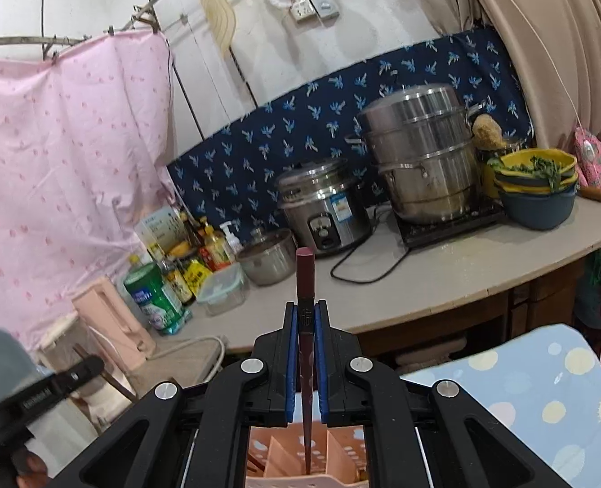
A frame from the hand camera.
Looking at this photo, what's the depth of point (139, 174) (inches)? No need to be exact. 37
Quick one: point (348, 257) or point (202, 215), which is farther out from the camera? point (202, 215)
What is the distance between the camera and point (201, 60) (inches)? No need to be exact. 38
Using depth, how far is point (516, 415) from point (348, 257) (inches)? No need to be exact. 24
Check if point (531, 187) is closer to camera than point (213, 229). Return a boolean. true
